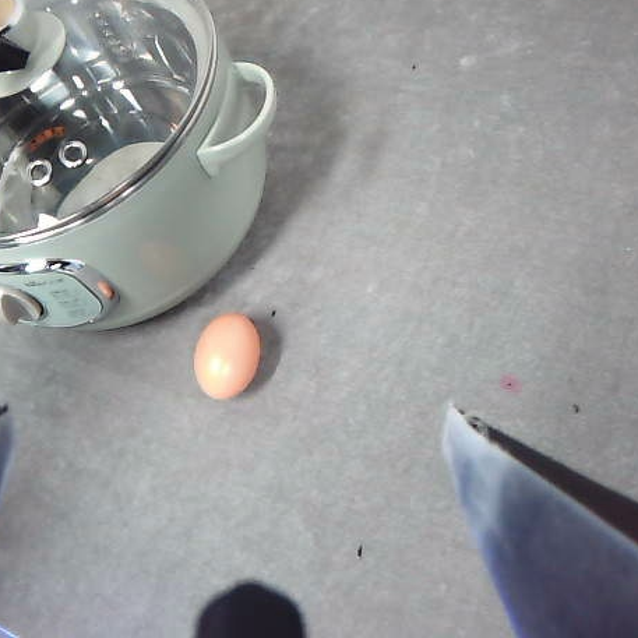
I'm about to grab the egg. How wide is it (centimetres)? Approx. 4.5 centimetres
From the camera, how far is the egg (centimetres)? Approx. 39.8 centimetres
